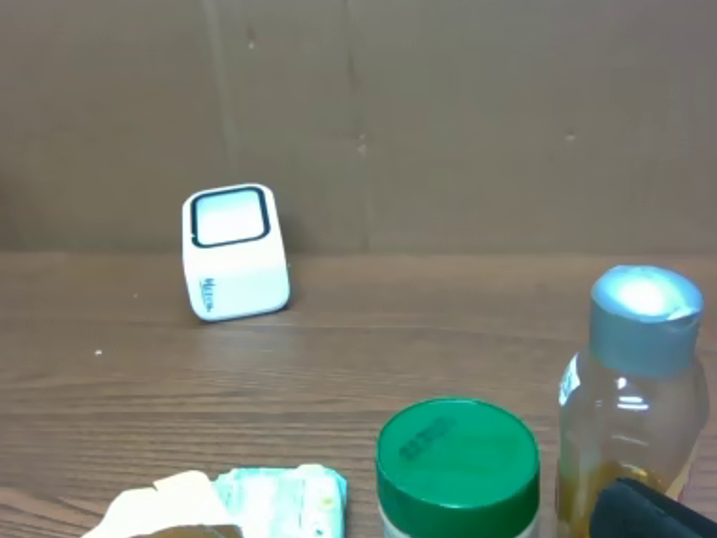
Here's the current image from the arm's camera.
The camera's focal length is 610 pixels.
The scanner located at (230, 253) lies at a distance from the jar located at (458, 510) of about 35.4 cm.
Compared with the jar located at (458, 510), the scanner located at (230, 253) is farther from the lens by 30.5 cm.
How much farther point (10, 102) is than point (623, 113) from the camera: 15.0 cm.
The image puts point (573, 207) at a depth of 58.4 cm.
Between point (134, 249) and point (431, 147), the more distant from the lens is point (134, 249).
